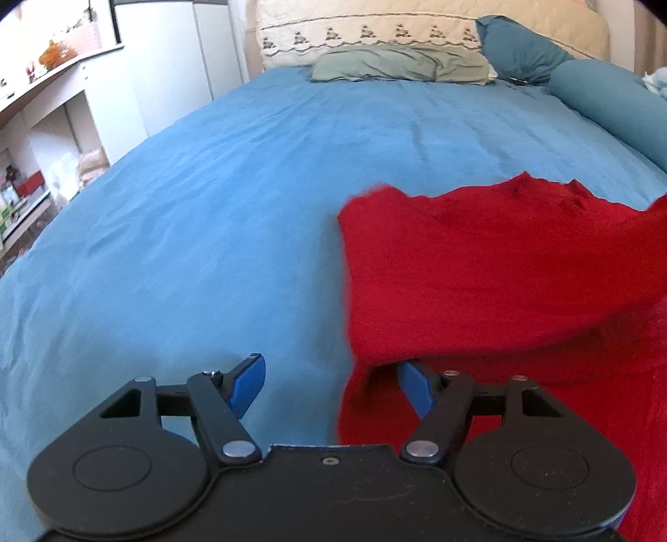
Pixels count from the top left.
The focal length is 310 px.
[request] Can you tell how far point (527, 380) is from the camera?
Options: 3 in | 2 in | 6 in
[reply] 3 in
[request] From this vantage point, how far off is point (570, 335)?
Options: 9 in | 3 in | 14 in | 5 in
[reply] 5 in
[request] Point (211, 91) and point (296, 236): distance?
Options: 50 in | 32 in
[reply] 50 in
[request] Next, the distance between point (416, 363) and point (570, 335).
Options: 8 in | 4 in
[reply] 4 in
[request] Roughly how far is point (534, 243) from point (527, 380) in the actual scene?
Options: 6 in | 11 in
[reply] 6 in
[request] Where along the depth axis is point (337, 70), counting from the camera?
Options: 33 in | 58 in
[reply] 33 in
